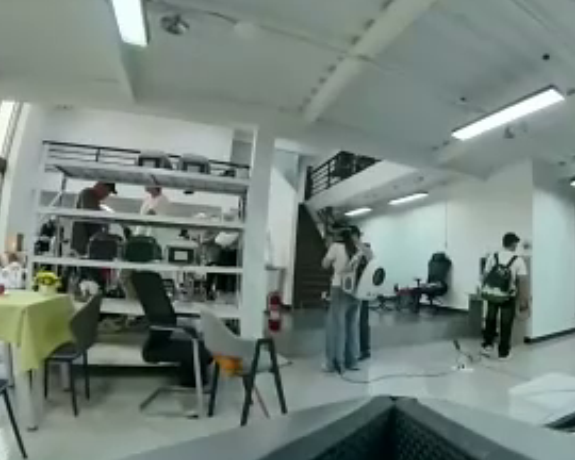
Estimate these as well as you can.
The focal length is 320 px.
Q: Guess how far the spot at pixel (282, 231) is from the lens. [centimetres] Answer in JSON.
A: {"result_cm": 566.8}
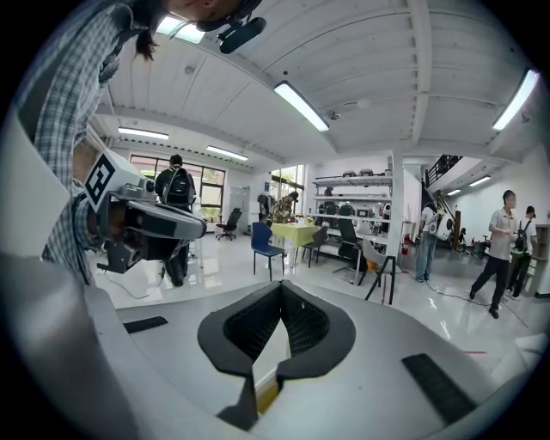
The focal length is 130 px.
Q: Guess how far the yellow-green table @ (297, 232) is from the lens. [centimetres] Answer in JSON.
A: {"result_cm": 216.3}
